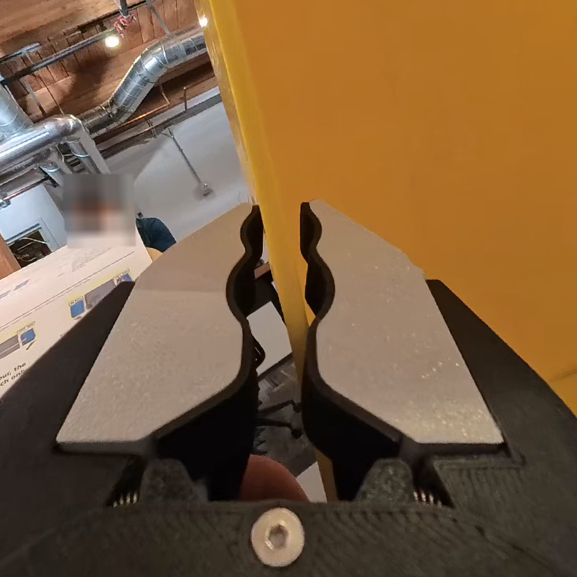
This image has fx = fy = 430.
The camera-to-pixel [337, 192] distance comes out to 18.8cm.
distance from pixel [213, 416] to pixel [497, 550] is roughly 4.1cm
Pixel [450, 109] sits 19.3cm from the camera.
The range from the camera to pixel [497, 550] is 5.2cm.
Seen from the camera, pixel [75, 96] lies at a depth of 376.9cm.
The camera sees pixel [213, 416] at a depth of 7.0cm.
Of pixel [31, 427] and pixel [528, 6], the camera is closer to pixel [31, 427].
